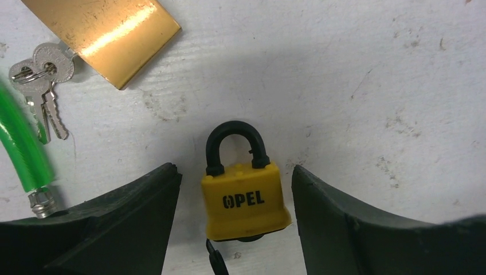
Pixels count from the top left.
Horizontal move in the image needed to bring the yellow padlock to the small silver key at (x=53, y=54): left.
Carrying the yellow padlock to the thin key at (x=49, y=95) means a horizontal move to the left in the frame.
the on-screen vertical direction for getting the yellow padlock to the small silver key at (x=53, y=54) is up
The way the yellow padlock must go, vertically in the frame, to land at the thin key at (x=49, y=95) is up.
